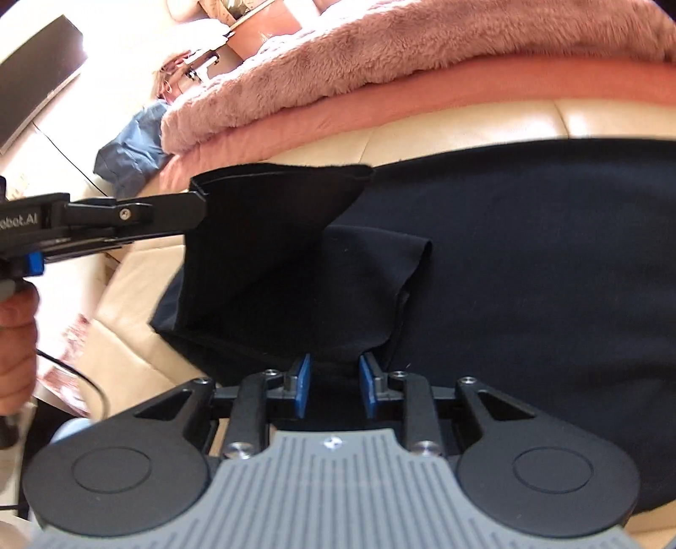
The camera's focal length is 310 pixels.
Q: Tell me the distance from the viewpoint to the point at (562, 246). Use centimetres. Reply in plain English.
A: The camera is separated from the point at (562, 246) by 13.3 cm.
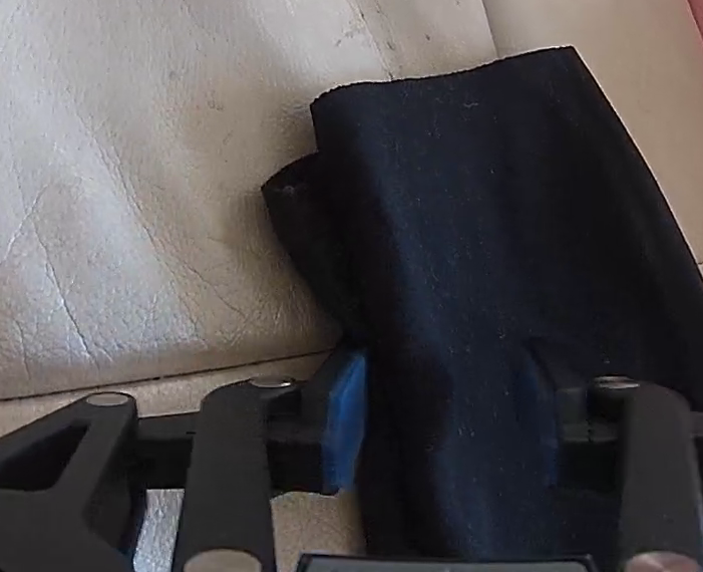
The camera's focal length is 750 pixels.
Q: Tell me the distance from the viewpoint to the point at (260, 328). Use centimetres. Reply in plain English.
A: The camera is separated from the point at (260, 328) by 16.4 cm.
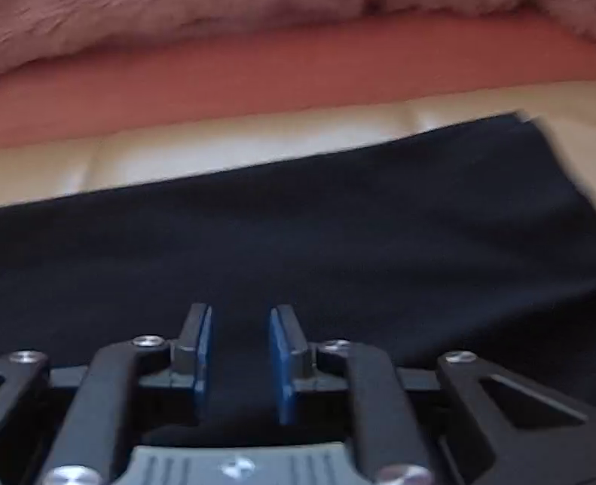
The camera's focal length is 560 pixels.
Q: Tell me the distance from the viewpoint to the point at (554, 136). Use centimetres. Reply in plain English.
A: The camera is separated from the point at (554, 136) by 30.1 cm.
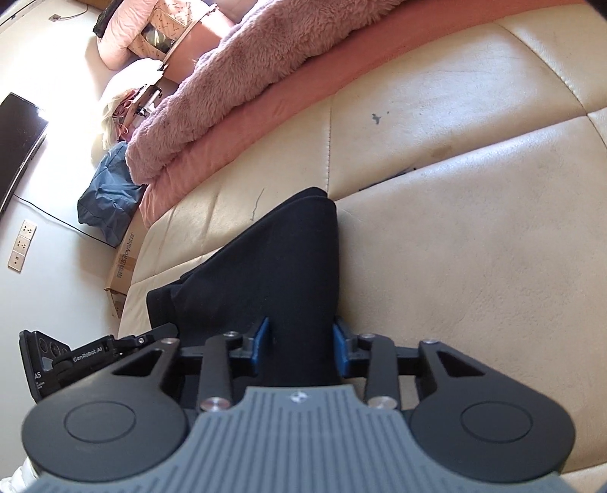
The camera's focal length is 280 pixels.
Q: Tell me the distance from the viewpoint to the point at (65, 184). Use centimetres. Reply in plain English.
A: The camera is separated from the point at (65, 184) by 112.8 cm.
